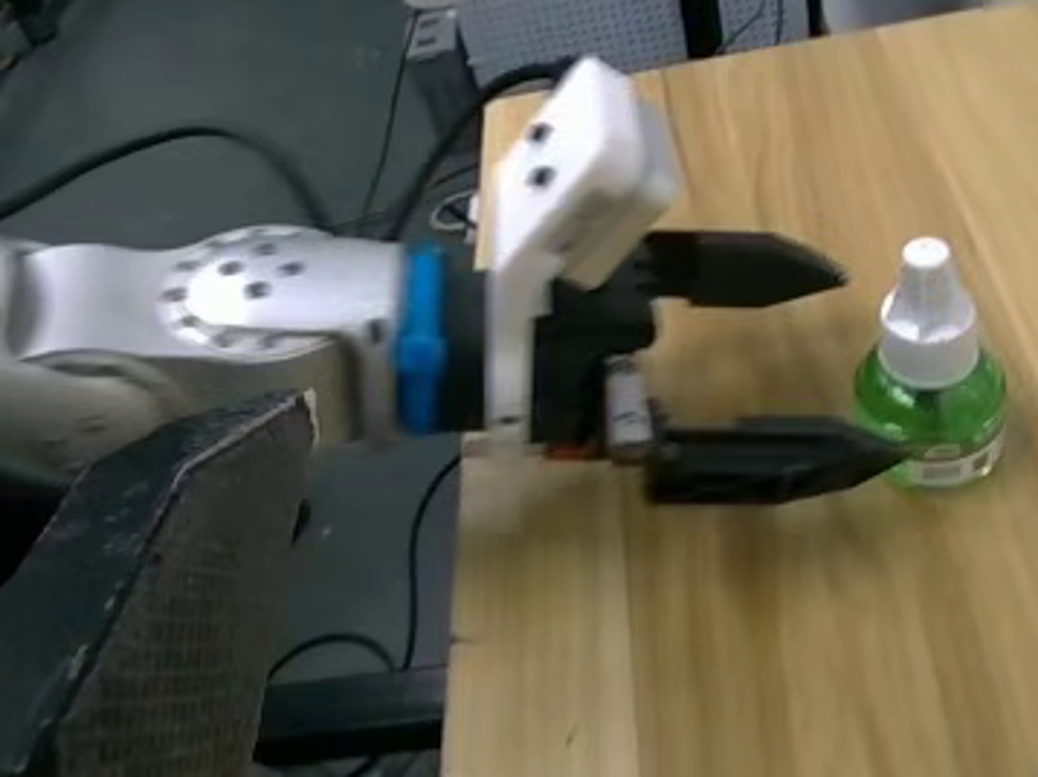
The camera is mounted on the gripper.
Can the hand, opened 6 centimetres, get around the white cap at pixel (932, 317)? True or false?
True.
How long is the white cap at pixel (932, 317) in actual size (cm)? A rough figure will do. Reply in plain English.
It comes to about 4 centimetres.
